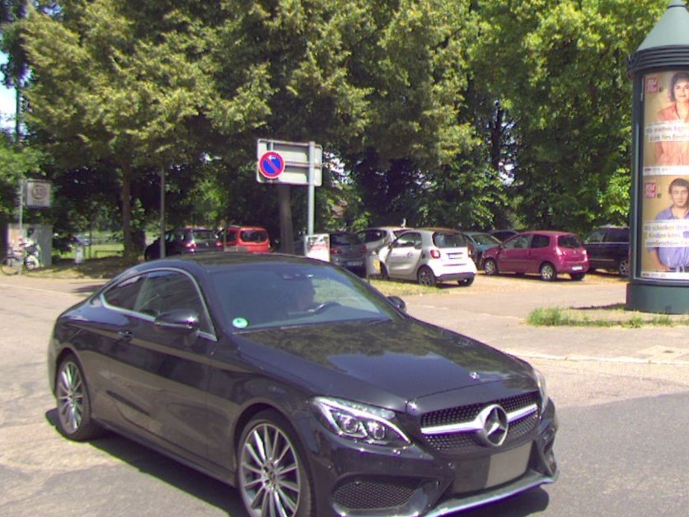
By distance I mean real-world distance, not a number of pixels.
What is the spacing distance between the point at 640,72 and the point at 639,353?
5400 millimetres

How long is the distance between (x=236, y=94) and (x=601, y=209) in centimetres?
1692

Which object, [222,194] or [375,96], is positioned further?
[222,194]

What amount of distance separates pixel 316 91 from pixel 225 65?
232cm

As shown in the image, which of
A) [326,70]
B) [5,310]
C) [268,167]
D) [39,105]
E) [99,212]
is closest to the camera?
[5,310]

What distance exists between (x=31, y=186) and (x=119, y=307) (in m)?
26.4

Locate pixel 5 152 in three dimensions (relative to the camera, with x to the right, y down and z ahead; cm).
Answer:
(-1340, -409, 3323)

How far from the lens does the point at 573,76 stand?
93.3 feet

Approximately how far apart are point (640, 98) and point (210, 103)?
32.8ft

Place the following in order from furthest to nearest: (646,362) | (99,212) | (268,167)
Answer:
(99,212), (268,167), (646,362)

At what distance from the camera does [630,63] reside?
46.3 feet

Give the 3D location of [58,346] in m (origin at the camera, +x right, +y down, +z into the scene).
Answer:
(-2.26, 0.67, 6.69)

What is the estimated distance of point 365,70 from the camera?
23494 millimetres

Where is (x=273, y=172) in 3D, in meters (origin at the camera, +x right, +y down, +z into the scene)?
(-1.61, -1.89, 18.75)

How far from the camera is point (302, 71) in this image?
64.3 ft

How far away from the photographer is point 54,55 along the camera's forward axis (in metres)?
27.4

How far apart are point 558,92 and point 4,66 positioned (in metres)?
22.6

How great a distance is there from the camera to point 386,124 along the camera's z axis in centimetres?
2246

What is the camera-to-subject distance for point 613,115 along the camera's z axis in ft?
99.4

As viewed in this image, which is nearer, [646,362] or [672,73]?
[646,362]

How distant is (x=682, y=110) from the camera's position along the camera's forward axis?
527 inches

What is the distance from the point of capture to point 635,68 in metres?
13.9

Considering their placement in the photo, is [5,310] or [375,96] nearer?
[5,310]
